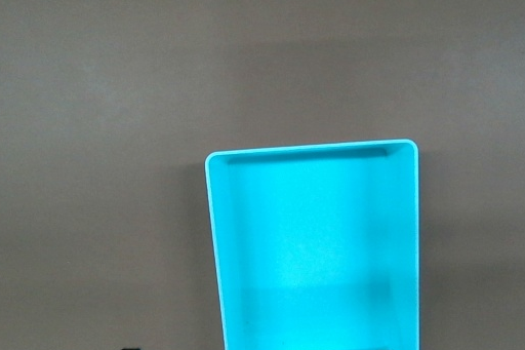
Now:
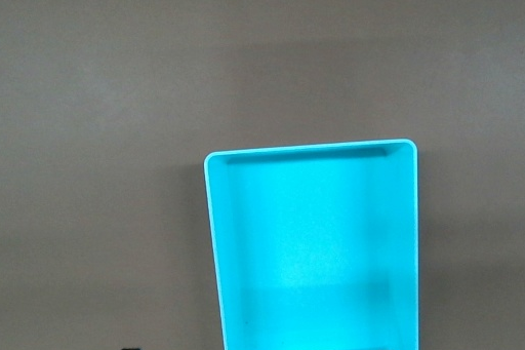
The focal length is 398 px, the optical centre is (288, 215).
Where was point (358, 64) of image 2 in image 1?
[359, 64]
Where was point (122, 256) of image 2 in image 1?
[123, 255]
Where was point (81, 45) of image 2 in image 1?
[82, 45]
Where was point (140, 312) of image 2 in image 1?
[141, 312]
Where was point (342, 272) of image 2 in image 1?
[343, 272]
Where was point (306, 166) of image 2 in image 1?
[307, 166]
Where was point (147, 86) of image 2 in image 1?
[148, 86]
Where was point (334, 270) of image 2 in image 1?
[335, 270]
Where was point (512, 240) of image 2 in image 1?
[512, 240]
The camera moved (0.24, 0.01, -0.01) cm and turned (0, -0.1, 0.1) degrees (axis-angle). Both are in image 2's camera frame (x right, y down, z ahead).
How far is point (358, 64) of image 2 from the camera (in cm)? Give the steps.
Match in image 1: (359, 64)
Lens distortion: small
Without the rotation = (359, 64) rotated by (0, 0.1, -0.1) degrees = (359, 64)
Shift in x = 359 − 358 = 1 px, too small to triangulate
Estimated depth ≈ 51.1 cm
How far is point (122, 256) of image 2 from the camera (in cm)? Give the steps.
Match in image 1: (123, 255)
Lens distortion: small
Without the rotation = (123, 255) rotated by (0, 0.1, -0.1) degrees = (124, 255)
Shift in x = 124 − 122 = 2 px, too small to triangulate
Estimated depth ≈ 55.6 cm
